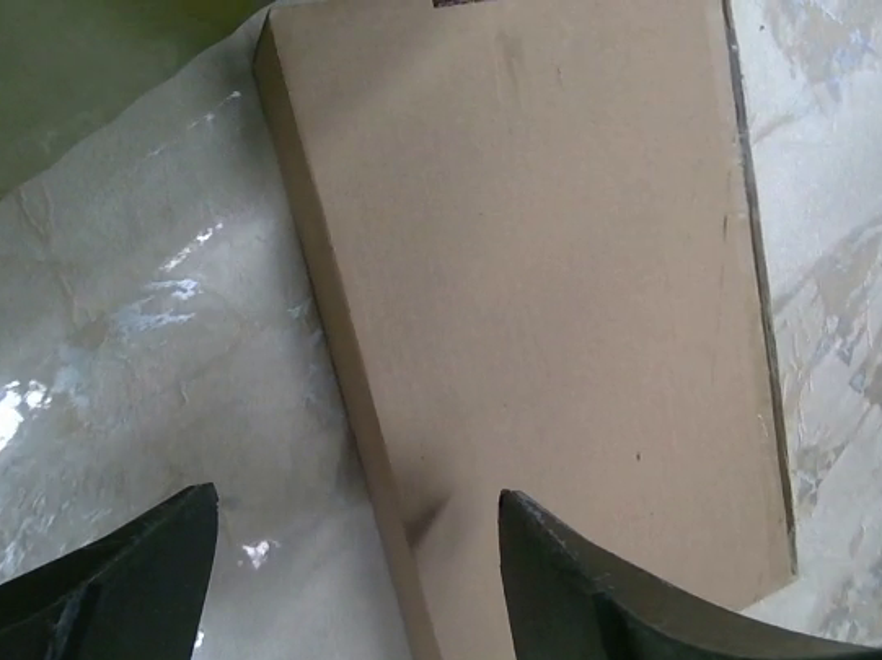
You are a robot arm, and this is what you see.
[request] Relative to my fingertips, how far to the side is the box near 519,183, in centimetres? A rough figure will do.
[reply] Right by 4 cm
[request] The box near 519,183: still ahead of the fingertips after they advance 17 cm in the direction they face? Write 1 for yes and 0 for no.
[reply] 0
